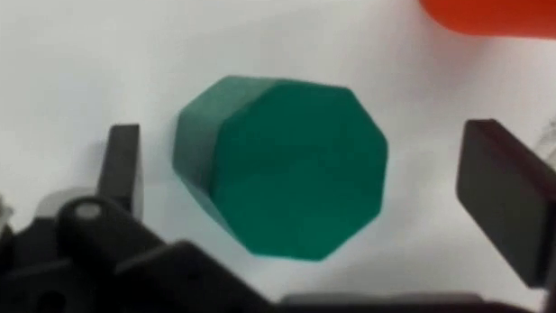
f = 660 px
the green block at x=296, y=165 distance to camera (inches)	5.8
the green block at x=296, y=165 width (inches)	2.1
